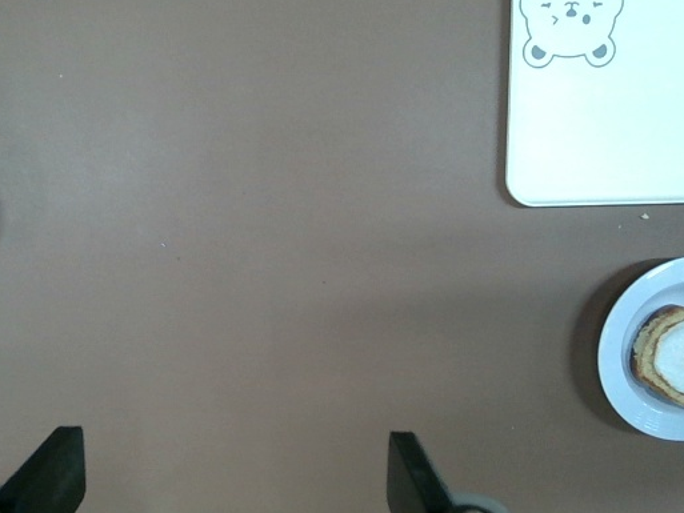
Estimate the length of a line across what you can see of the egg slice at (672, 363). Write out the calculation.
Real size ≈ 6.9 cm
Endpoints: (672, 327), (672, 387)
Size in pixels = 387 - 327 = 60 px
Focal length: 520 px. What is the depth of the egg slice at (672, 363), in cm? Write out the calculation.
Distance = focal length · real size / size in pixels = 520 · 6.9 / 60 = 59.8 cm
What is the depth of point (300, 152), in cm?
58.2
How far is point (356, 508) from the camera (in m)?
0.637
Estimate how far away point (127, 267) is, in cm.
59.4
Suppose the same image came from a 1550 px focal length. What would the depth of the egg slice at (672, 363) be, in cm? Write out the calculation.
Distance = focal length · real size / size in pixels = 1550 · 6.9 / 60 = 178.2 cm
